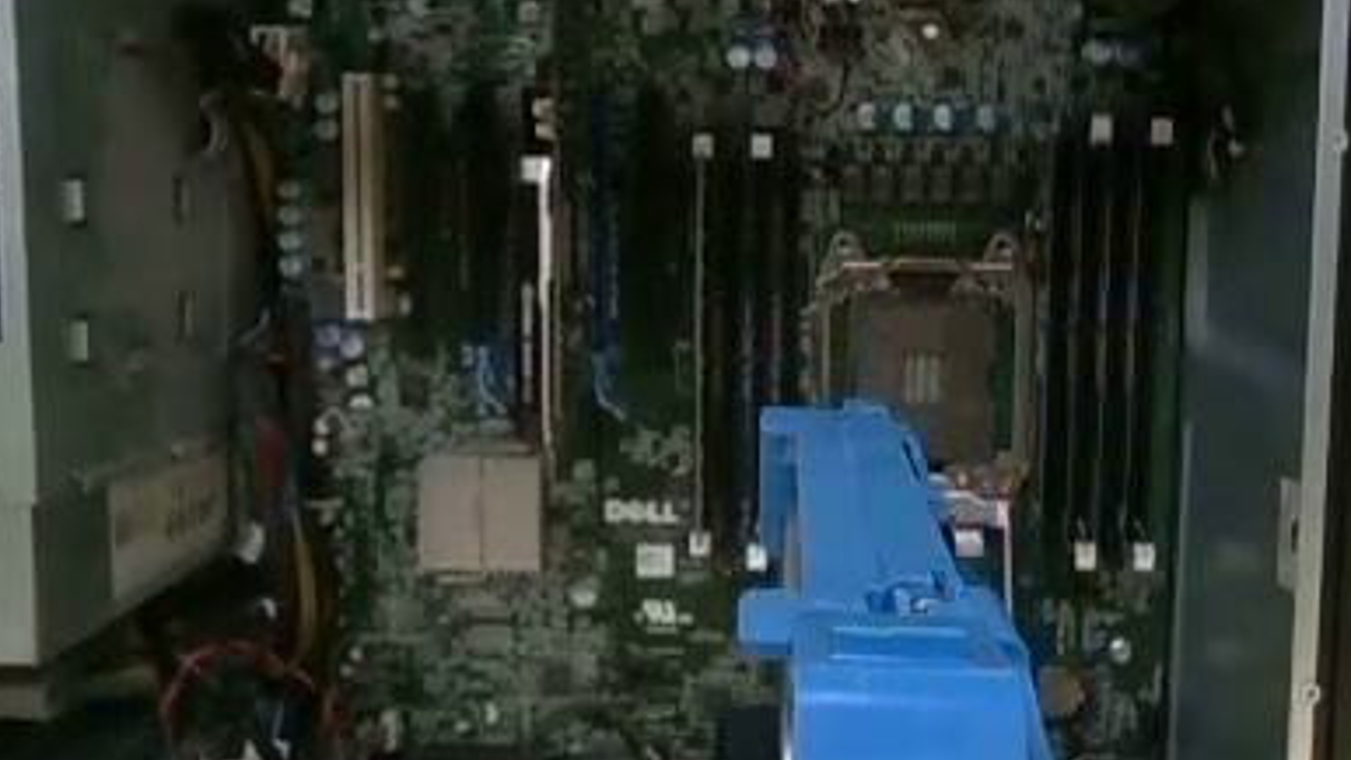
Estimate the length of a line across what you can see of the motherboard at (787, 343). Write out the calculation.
Physical span ≈ 32.1 cm
Opposite edges: (277, 311), (1175, 369)
Span in pixels = √((1175 − 277)² + (369 − 311)²) = 900 px
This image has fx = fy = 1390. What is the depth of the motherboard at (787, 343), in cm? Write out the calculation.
Depth = focal length × physical span ÷ span in pixels = 1390 × 32.1 ÷ 900 = 49.6 cm
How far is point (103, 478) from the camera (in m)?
0.39
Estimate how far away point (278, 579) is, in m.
0.48
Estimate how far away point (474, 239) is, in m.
0.49
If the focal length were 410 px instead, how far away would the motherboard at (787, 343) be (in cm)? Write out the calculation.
Depth = focal length × physical span ÷ span in pixels = 410 × 32.1 ÷ 900 = 14.6 cm
